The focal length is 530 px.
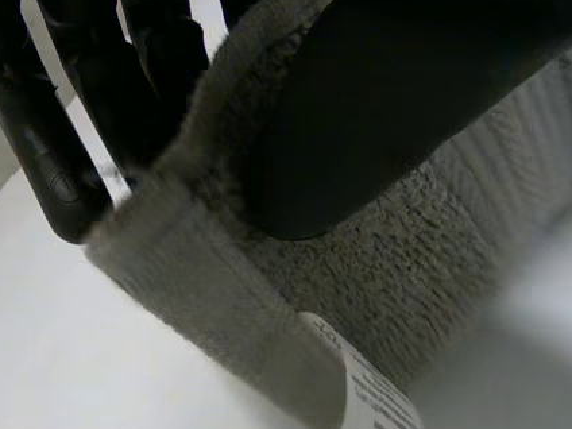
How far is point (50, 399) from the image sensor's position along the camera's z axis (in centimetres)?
33.4

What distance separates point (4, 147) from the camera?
66.6cm

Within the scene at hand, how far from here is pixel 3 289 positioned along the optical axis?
1.598 feet

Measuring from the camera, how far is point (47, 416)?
1.069 feet

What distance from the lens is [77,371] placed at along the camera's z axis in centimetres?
33.4

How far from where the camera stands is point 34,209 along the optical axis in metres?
0.567
